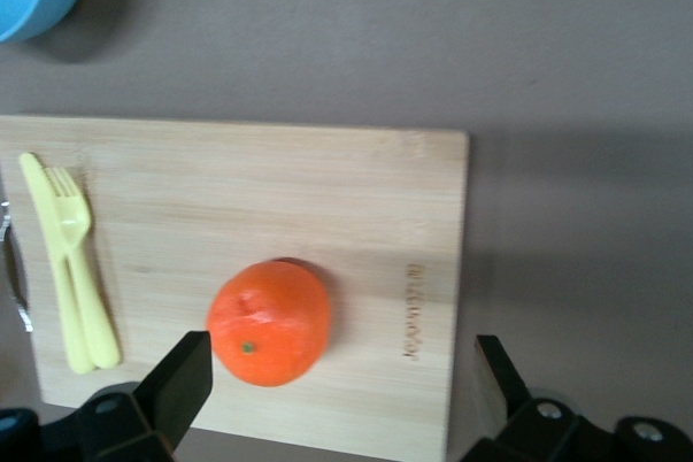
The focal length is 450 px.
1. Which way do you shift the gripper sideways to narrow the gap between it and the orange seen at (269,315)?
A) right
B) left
B
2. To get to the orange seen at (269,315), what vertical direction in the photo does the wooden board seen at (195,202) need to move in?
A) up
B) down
B
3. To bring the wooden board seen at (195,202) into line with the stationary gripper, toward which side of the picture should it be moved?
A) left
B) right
B
